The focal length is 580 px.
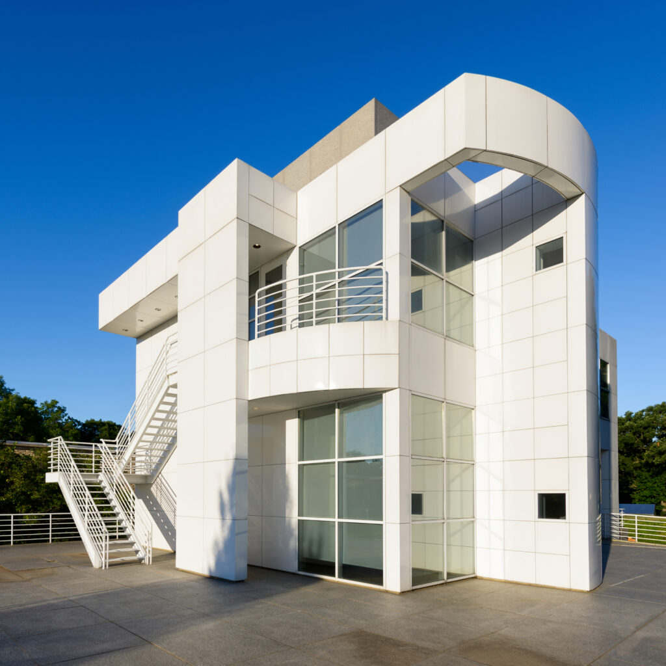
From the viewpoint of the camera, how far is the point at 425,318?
13320mm

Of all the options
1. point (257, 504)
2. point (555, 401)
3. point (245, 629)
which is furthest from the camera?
point (257, 504)

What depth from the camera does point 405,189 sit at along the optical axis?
1283cm

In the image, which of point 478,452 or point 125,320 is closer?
point 478,452

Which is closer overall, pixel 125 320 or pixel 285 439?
pixel 285 439

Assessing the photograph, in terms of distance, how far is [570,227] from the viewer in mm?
13117

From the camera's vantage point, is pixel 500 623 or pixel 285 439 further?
pixel 285 439

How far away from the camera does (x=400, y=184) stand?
12656 millimetres

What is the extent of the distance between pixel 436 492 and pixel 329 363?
12.2 ft

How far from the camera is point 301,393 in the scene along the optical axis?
12.8 meters

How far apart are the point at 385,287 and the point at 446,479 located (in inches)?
178

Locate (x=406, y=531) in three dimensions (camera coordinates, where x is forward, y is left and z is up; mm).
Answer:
(11695, -1479, -3968)

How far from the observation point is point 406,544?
11641 mm

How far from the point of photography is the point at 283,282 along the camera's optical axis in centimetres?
1409

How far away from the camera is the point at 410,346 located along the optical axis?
12.6 m

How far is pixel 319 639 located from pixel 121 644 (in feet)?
8.92

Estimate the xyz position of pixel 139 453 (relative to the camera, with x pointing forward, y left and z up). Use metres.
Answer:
(19.94, 6.61, -4.12)

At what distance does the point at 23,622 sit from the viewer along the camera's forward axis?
362 inches

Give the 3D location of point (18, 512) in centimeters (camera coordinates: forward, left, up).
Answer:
(2373, 1279, -729)

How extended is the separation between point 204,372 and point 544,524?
8666mm

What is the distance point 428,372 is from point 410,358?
2.54ft

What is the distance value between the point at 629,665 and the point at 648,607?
3.71 meters

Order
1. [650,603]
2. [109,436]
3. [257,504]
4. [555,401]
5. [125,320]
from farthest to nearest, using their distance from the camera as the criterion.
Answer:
[109,436]
[125,320]
[257,504]
[555,401]
[650,603]
